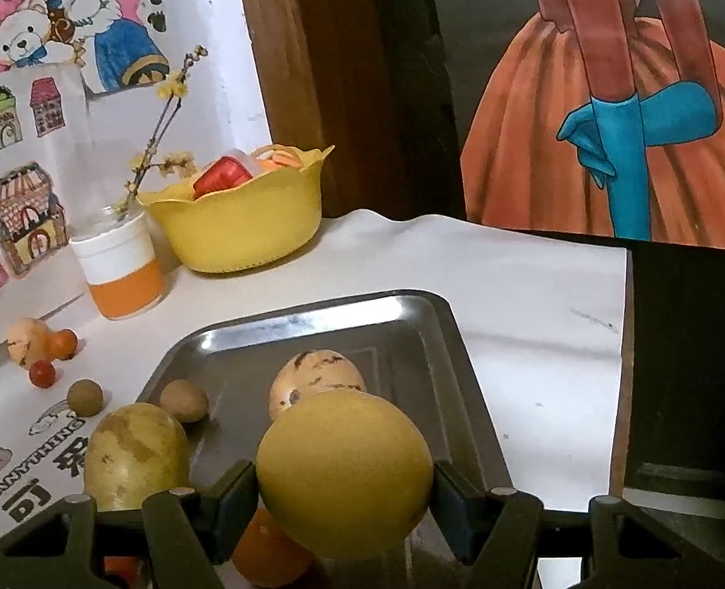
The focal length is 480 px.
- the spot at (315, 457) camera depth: 5 inches.
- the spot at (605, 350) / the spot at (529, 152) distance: 20 inches.
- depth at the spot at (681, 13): 19 inches.
